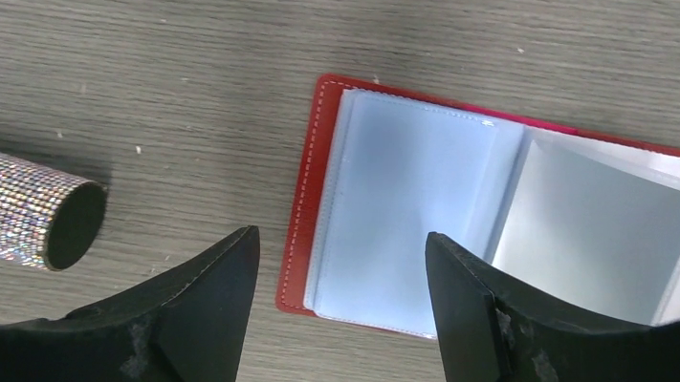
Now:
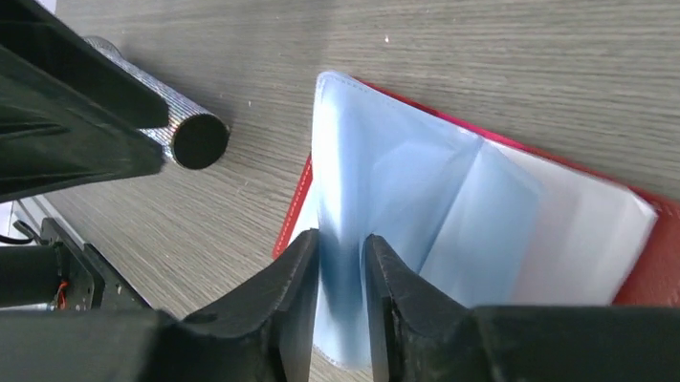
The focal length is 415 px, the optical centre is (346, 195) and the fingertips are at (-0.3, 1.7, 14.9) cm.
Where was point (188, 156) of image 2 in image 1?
[65, 250]
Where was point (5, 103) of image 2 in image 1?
out of view
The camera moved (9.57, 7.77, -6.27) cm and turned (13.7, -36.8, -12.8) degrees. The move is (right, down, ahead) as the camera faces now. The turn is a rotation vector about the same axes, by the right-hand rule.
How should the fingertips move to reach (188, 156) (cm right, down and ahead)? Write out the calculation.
In image 1: (65, 250)
Lens distortion: small
Corrected for the turn = (65, 250) rotated by (-13.7, 36.8, 12.8) degrees = (345, 310)
Disparity in x = 345 - 188 = 157 px
Pixels from centre = 345 - 346 = -1 px
Depth = (focal length * move right - pixels from centre * move ahead) / disparity = (415 * 9.57 - (-1) * (-6.27)) / 157 = (3971.55 - 6.27) / 157 = 3965.28 / 157 = 25.3 cm
Right of the camera = (x - centre x) * depth / focal length = (188 - 346) * 25.3 / 415 = -9.6 cm
Down from the camera = (y - centre y) * depth / focal length = (156 - 195) * 25.3 / 415 = -2.4 cm
Offset = (right, down, depth) - fingertips = (-9.6, -2.4, 25.3) - (-0.3, 1.7, 14.9) = (-9.3, -4.1, 10.4) cm
Between the fingers? no
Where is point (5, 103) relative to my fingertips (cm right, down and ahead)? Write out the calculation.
In image 1: out of view, so can't triangulate
Depth ≈ 13.8 cm
Right of the camera ≈ -11.5 cm
Down from the camera ≈ -3.1 cm
Offset = (right, down, depth) - fingertips = (-11.5, -3.1, 13.8) - (-0.3, 1.7, 14.9) = (-11.2, -4.8, -1.1) cm
Between the fingers? no
